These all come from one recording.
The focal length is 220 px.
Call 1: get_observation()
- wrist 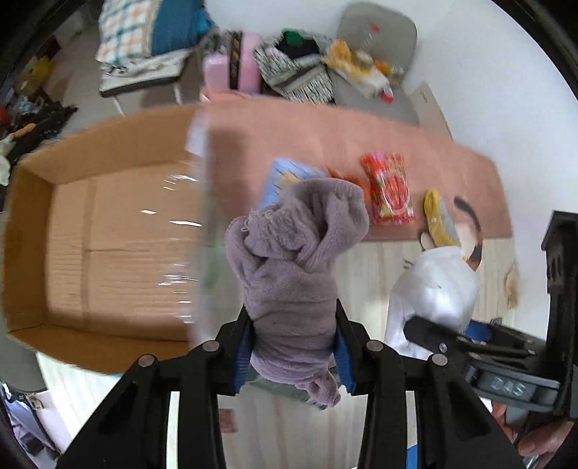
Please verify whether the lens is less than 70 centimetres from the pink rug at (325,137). yes
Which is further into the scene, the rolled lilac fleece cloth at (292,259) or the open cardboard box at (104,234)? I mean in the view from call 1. open cardboard box
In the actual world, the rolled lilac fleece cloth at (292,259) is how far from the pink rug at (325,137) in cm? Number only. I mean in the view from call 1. 31.0
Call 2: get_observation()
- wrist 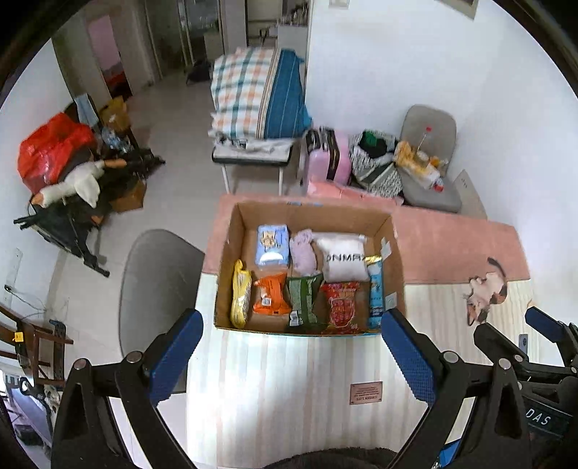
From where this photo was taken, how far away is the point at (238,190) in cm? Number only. 153.8
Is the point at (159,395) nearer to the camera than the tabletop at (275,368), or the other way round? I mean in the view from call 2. point at (159,395)
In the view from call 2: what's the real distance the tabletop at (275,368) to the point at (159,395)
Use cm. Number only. 39.0
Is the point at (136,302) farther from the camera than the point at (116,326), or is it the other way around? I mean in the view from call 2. point at (116,326)
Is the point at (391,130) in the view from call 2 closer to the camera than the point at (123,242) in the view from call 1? no
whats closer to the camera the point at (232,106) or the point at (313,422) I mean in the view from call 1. point at (313,422)
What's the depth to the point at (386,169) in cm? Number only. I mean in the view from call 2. 108.9
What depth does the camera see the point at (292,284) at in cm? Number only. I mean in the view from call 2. 44.0
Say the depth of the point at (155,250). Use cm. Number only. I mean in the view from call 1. 25.7
